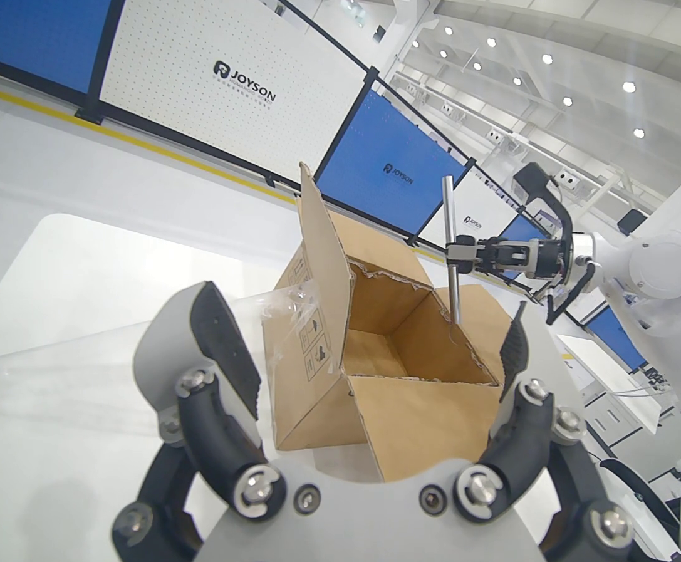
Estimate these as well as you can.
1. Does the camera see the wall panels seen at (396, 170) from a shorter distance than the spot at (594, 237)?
Nope.
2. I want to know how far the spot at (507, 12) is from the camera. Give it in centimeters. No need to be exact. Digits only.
516
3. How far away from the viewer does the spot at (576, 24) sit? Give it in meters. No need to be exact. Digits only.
4.24
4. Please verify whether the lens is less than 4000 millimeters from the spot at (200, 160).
Yep.
